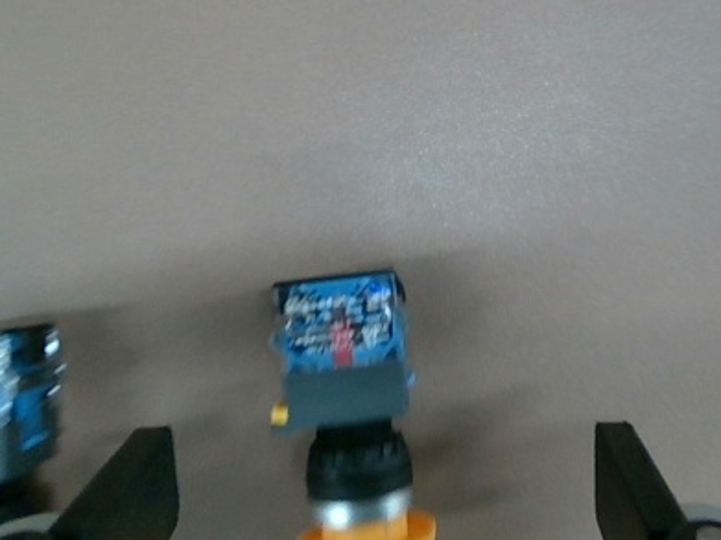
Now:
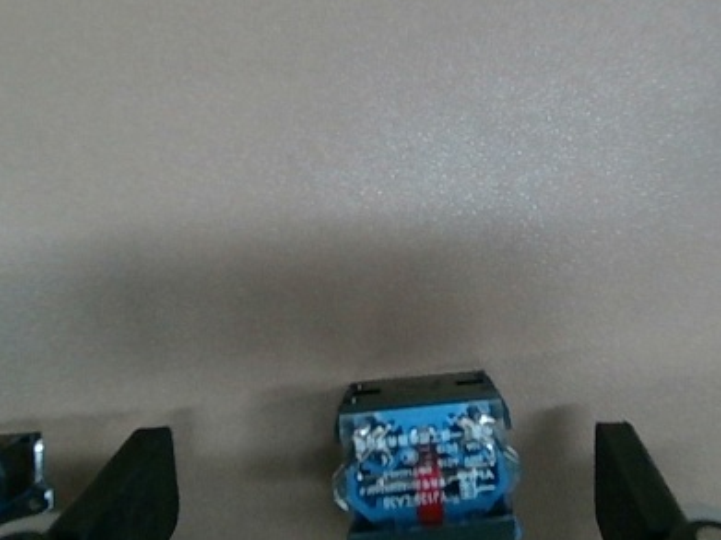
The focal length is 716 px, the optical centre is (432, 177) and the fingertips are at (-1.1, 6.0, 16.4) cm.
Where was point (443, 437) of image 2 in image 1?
[351, 302]
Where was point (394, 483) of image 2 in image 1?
[315, 336]
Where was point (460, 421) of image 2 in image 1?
[364, 291]
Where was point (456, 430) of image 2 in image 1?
[360, 297]
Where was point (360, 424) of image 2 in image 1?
[291, 295]
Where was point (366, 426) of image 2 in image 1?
[295, 296]
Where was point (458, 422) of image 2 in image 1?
[362, 292]
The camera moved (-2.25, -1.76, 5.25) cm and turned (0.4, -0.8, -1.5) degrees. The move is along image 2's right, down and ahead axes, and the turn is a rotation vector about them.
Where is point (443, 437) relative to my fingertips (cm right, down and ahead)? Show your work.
In image 1: (351, 302)
Lens distortion: small
With the camera's turn undone = (351, 302) rotated by (-0.4, 0.8, 1.5) degrees = (358, 305)
Shift in y = 305 - 437 = -132 px
Pixels from centre = 305 - 177 = 128 px
Depth = (focal length * move down - pixels from centre * move ahead) / shift = (716 * (-1.76) - 128 * 5.25) / (-132) = (-1260.16 - 672) / (-132) = -1932.16 / (-132) = 14.6 cm
Right of the camera = (x - centre x) * depth / focal length = (443 - 432) * 14.6 / 716 = 0.2 cm
Down from the camera = (y - centre y) * depth / focal length = (437 - 177) * 14.6 / 716 = 5.3 cm
From the fingertips = (right, down, depth) - fingertips = (0.2, 5.3, 14.6) - (-1.1, 6.0, 16.4) = (1.3, -0.7, -1.8) cm
If I closed now, would that point be between the fingertips? yes
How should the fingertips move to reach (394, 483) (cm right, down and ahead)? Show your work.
In image 1: (315, 336)
Lens distortion: small
With the camera's turn undone = (315, 336) rotated by (-0.4, 0.8, 1.5) degrees = (321, 338)
Shift in y = 338 - 483 = -145 px
Pixels from centre = 338 - 177 = 161 px
Depth = (focal length * move down - pixels from centre * move ahead) / shift = (716 * (-1.76) - 161 * 5.25) / (-145) = (-1260.16 - 845.25) / (-145) = -2105.41 / (-145) = 14.5 cm
Right of the camera = (x - centre x) * depth / focal length = (394 - 432) * 14.5 / 716 = -0.8 cm
Down from the camera = (y - centre y) * depth / focal length = (483 - 177) * 14.5 / 716 = 6.2 cm
From the fingertips = (right, down, depth) - fingertips = (-0.8, 6.2, 14.5) - (-1.1, 6.0, 16.4) = (0.3, 0.2, -1.9) cm
If I closed now, would that point be between the fingertips? yes
